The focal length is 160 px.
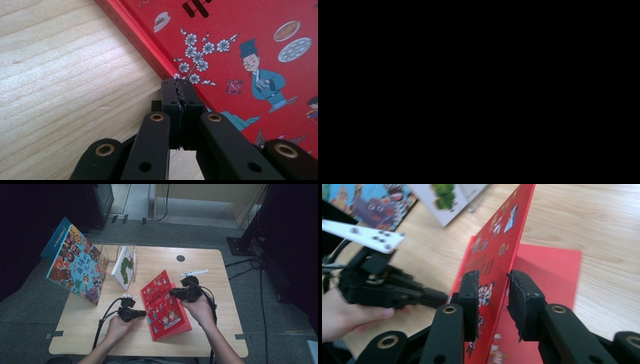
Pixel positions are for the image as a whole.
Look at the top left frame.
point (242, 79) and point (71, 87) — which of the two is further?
point (242, 79)

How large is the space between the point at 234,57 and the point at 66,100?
101 millimetres

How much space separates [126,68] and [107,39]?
0.069 ft

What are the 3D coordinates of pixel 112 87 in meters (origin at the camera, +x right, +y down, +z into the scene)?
(-0.026, -0.001, 0.093)

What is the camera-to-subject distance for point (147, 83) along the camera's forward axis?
0.339 feet

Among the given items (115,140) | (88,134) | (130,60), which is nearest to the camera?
(115,140)

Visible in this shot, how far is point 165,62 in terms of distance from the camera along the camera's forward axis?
3.90 inches

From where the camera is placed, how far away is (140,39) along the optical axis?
0.290 ft

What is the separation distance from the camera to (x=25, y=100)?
0.237 feet

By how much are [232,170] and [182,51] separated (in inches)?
2.79

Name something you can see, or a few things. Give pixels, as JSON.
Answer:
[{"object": "book", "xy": [243, 36]}]

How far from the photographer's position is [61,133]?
0.076 metres

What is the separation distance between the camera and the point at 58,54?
0.083m

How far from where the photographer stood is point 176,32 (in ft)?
0.331

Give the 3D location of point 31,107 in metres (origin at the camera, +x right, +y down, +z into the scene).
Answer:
(-0.057, 0.008, 0.073)

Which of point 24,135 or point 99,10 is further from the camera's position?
point 99,10

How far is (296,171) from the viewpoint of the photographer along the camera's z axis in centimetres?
4.6
